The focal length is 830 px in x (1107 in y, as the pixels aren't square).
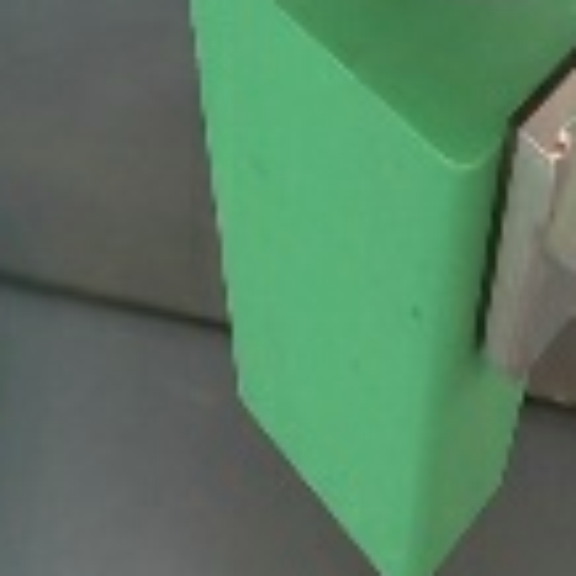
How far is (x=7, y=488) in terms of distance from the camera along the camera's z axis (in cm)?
36.4

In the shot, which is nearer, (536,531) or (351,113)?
(351,113)

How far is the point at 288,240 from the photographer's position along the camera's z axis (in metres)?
0.152

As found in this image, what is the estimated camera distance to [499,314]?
12.5cm

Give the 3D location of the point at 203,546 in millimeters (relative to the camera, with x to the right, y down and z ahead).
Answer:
(-35, 83, 351)

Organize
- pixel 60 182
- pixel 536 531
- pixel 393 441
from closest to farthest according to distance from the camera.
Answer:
pixel 393 441
pixel 536 531
pixel 60 182

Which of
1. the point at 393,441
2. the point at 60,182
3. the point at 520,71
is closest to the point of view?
the point at 520,71

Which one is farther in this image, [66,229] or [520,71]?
[66,229]

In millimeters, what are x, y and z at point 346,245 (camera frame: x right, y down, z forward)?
(10, -5, 136)

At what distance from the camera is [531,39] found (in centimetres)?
11.6

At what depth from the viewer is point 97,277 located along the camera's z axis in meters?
0.401

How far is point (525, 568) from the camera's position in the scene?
0.345 m

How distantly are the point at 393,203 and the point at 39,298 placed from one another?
0.321 m

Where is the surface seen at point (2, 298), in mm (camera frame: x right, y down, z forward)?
(-138, 4, 411)

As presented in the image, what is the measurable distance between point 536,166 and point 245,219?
0.069 metres

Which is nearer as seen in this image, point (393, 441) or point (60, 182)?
point (393, 441)

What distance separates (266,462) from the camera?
37.0cm

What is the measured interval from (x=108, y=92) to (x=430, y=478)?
0.273 meters

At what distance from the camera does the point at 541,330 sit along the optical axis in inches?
5.05

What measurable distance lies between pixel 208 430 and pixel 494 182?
0.280 m

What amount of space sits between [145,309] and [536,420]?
0.192 metres

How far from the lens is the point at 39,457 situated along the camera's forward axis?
0.371 meters

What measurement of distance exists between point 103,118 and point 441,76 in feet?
0.977
